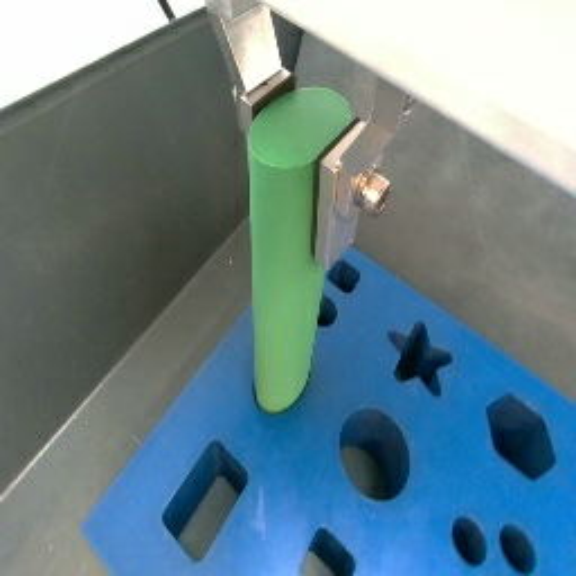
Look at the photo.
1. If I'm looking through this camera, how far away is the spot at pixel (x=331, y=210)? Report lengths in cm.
I'd say 12 cm.
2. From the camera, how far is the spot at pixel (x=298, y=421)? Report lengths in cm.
22 cm.
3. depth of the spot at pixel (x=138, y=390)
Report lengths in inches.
11 in, roughly.
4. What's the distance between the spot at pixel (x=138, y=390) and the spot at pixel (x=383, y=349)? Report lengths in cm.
Just about 19 cm.
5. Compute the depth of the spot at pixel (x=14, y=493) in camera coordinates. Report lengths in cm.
Somewhere near 23 cm.
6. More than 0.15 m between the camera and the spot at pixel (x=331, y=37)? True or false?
False.
